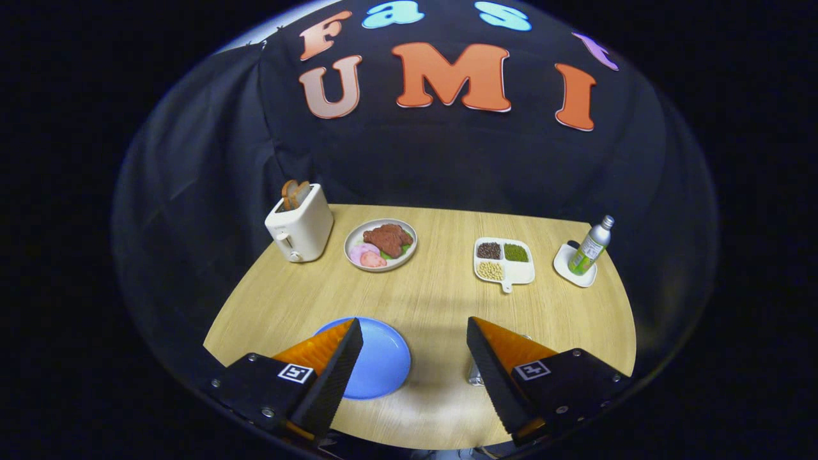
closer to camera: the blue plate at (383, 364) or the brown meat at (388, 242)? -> The blue plate
